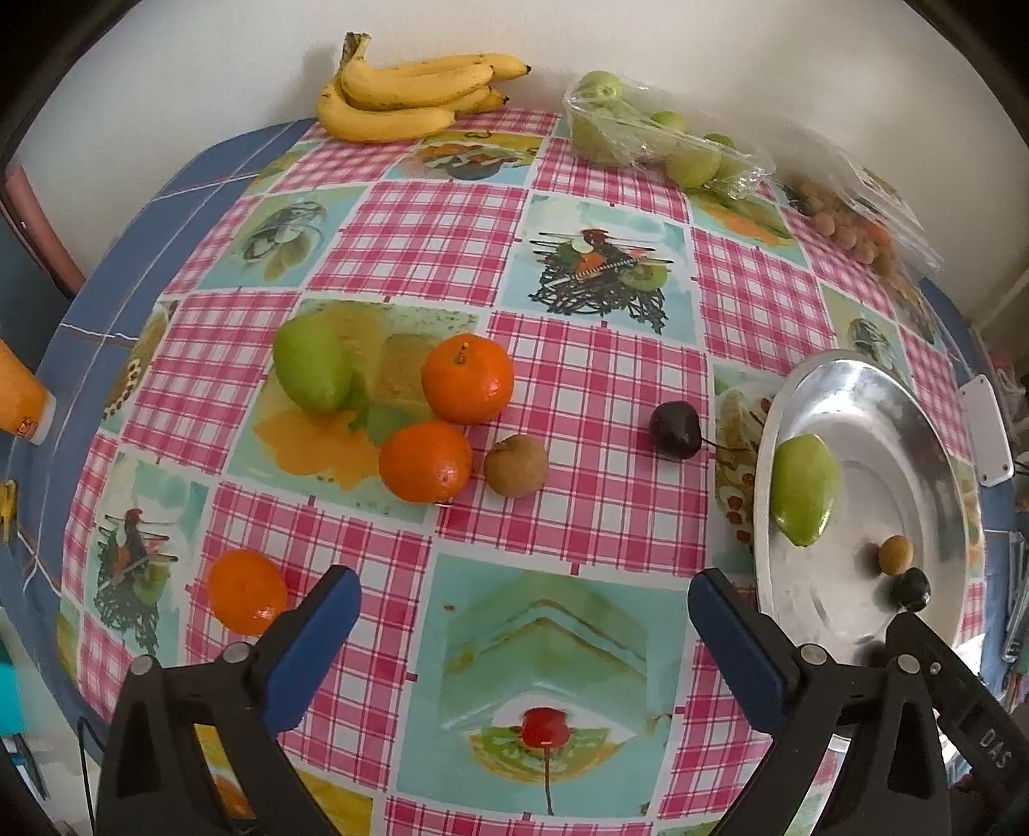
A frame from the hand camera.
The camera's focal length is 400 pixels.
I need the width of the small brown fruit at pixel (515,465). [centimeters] 2.6
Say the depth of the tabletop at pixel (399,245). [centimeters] 22.2
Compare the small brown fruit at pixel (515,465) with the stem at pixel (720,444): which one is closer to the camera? small brown fruit
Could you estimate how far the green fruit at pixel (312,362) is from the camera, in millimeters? 157
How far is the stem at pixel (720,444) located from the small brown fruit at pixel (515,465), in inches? 4.3
